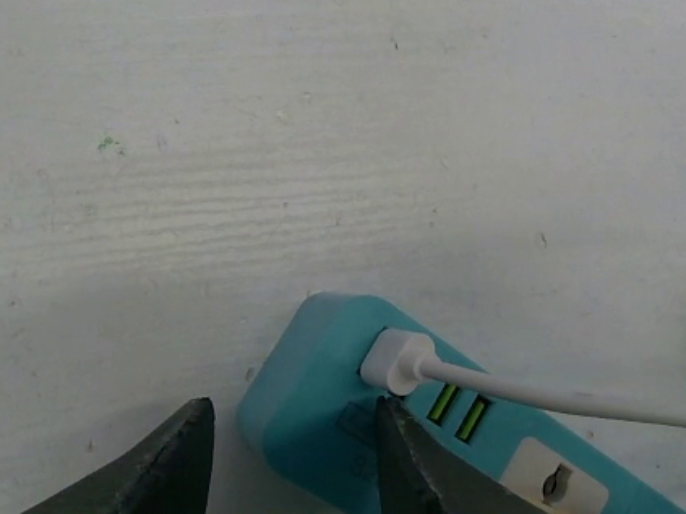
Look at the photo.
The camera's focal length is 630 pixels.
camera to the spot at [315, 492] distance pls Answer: ~5.6 inches.
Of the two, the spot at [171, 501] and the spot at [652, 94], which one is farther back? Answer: The spot at [652, 94].
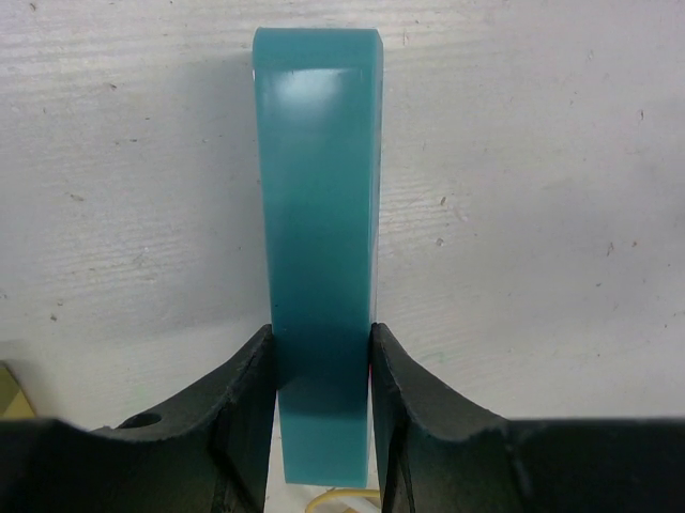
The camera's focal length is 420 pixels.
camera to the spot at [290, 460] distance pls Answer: ~6.0 inches.
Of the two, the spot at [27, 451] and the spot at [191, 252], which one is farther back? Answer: The spot at [191, 252].
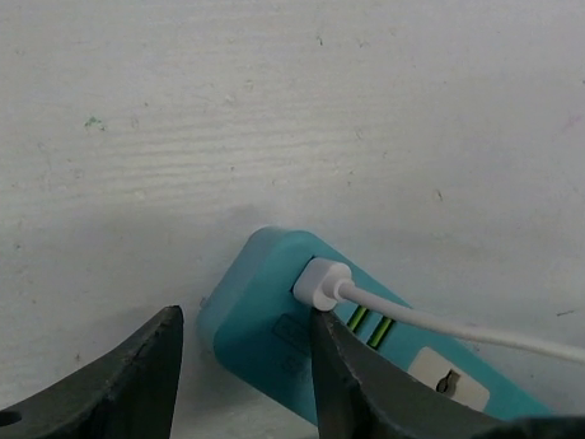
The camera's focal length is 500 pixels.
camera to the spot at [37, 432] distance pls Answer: ~2.5 inches.
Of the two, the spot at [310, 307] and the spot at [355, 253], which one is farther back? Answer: The spot at [355, 253].
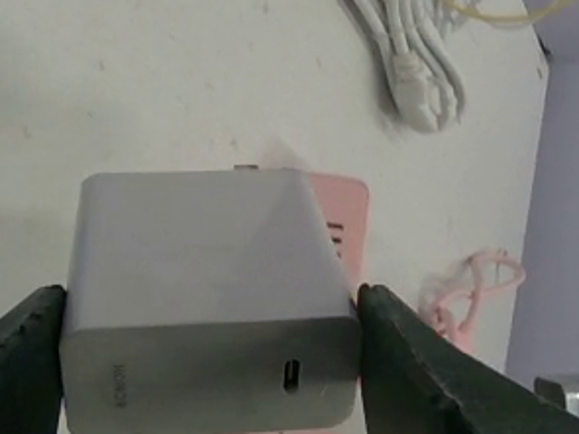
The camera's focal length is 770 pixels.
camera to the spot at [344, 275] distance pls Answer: ~5.7 inches.
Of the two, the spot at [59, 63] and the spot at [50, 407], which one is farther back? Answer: The spot at [59, 63].
